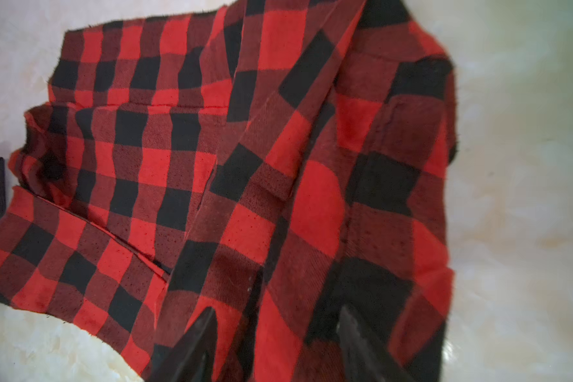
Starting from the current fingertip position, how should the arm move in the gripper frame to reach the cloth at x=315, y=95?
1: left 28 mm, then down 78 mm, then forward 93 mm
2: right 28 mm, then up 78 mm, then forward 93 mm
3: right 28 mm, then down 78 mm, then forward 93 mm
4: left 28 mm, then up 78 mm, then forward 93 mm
2
